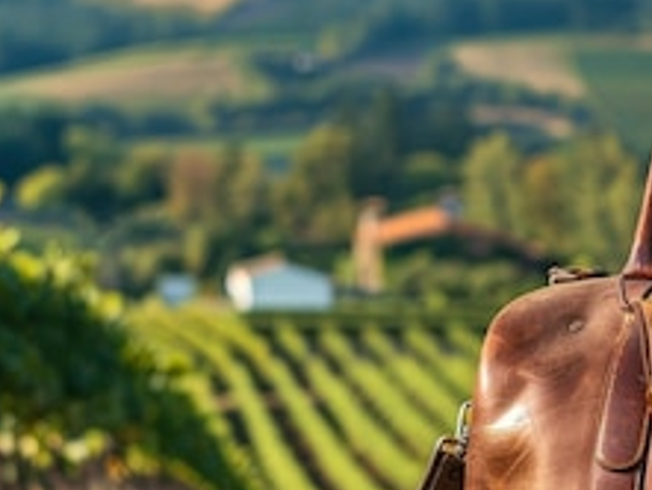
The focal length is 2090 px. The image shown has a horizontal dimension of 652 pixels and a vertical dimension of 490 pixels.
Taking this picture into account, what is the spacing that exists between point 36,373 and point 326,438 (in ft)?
126

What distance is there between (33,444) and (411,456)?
1328 inches

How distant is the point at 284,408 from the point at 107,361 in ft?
135

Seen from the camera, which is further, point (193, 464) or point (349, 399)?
point (349, 399)

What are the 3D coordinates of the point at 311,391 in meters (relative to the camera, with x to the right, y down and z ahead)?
(-0.50, 4.97, 71.14)

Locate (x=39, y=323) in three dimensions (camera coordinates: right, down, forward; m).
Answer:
(-3.22, 0.88, 23.78)

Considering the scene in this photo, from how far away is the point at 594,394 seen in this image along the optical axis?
4.07 meters

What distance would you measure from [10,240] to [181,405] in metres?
10.9

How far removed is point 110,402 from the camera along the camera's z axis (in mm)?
25771

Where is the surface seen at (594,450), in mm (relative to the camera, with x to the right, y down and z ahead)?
(519, 397, 4015)

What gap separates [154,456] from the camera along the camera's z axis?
102ft

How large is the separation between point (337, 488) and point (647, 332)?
166 feet

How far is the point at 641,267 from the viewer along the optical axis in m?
4.18

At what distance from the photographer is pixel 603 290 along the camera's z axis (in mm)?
4286

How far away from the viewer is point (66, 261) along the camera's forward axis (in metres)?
27.0

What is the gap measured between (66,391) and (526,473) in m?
20.9

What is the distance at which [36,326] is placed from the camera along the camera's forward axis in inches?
930

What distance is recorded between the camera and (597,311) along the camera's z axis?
4209mm

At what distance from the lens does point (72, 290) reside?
84.8 ft
